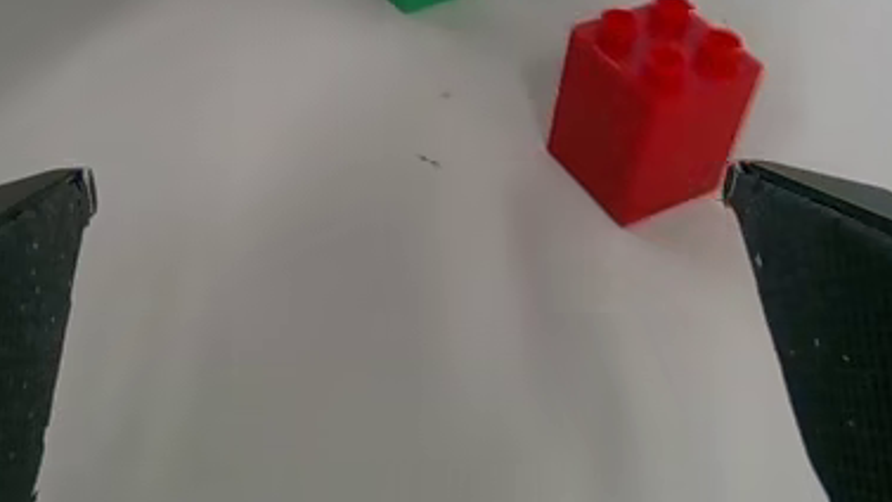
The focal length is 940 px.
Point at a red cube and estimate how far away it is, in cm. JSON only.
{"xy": [651, 103], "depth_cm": 20.4}
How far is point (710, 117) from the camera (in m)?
0.213
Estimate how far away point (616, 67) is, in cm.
21.3
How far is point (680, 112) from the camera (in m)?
0.207
